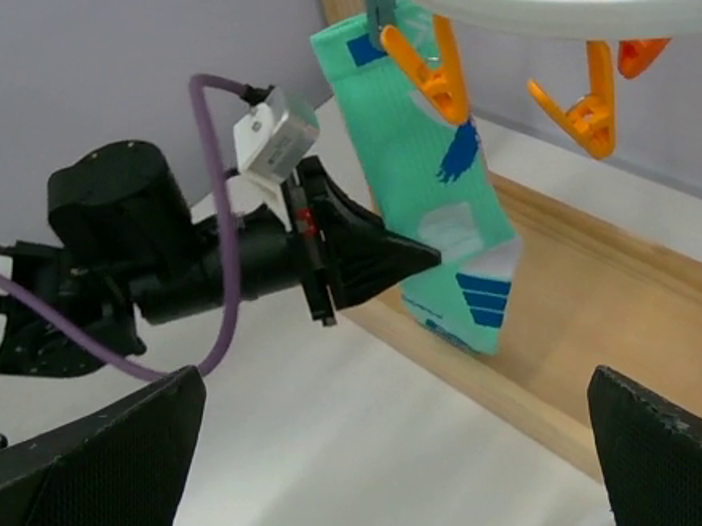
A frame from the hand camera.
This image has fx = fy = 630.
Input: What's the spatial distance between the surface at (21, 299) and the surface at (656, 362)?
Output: 533 mm
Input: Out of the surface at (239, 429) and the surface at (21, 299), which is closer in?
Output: The surface at (21, 299)
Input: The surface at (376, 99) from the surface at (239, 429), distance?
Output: 389 mm
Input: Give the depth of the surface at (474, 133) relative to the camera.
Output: 400 mm
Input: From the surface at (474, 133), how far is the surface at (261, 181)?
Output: 138 mm
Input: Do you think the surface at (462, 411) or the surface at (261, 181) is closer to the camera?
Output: The surface at (261, 181)
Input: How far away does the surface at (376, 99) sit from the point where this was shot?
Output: 384 mm
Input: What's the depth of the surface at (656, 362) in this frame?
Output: 581 mm
